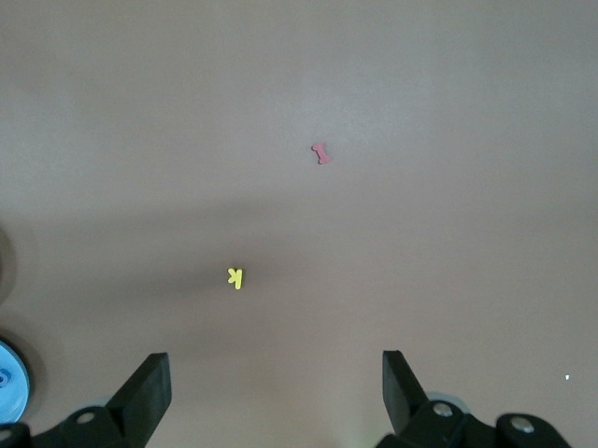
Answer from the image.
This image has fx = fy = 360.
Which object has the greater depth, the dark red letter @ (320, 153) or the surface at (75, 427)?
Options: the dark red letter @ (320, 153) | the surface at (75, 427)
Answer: the dark red letter @ (320, 153)
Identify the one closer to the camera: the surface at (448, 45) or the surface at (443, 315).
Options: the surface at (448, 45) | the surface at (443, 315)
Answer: the surface at (448, 45)
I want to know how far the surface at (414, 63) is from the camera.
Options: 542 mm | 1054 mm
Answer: 542 mm
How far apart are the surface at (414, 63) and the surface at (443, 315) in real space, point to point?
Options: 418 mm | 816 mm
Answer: 418 mm
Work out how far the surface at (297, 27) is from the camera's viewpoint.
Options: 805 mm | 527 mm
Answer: 527 mm
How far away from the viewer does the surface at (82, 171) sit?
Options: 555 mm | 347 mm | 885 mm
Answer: 555 mm
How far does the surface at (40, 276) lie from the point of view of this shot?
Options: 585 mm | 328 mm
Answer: 585 mm
